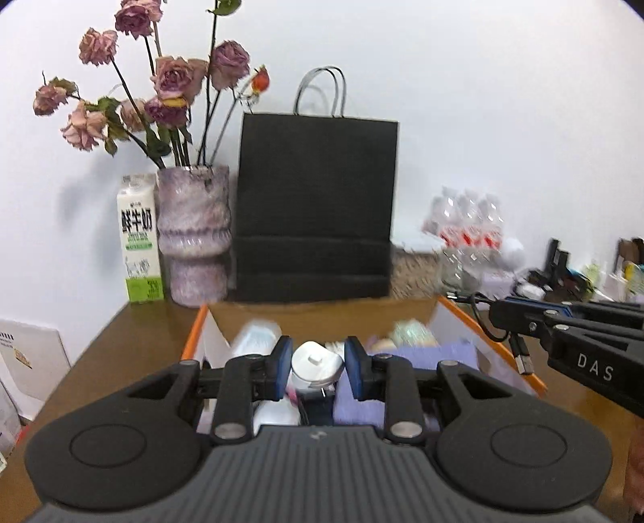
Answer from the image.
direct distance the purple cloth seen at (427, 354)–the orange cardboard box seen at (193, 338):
9 in
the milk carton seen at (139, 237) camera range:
18 in
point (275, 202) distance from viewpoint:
18 in
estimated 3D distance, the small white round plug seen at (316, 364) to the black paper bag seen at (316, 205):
14 in
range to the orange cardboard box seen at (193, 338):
11 in
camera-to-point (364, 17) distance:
18 in
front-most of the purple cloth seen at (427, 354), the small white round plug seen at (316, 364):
the small white round plug
